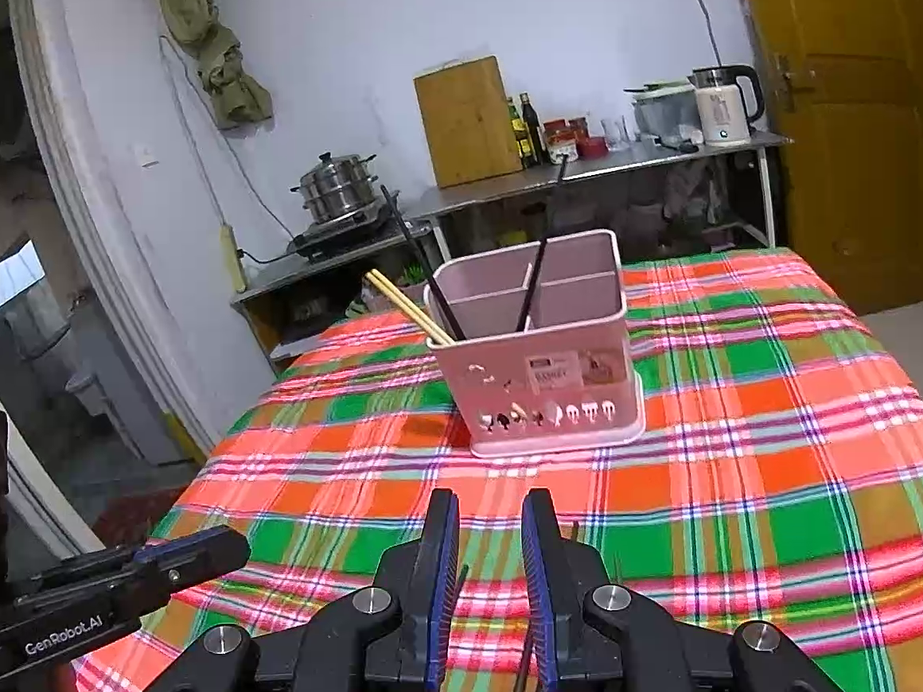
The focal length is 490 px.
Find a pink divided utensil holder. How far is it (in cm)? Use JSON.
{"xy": [558, 385], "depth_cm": 36.0}
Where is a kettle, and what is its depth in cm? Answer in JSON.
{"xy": [721, 98], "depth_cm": 108.9}
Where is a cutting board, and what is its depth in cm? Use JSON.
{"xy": [460, 98], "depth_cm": 153.0}
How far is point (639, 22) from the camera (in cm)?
134.1
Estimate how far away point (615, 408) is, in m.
0.364
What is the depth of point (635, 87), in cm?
147.7
